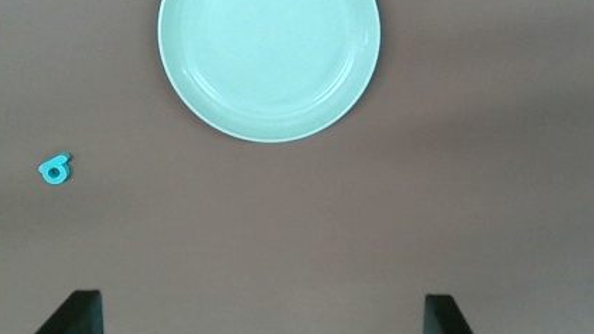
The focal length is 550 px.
Laterally, the blue plate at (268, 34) lies away from the gripper tips by 20 mm left.
The forward offset of the blue plate from the gripper's fingertips along the approach axis is 358 mm.
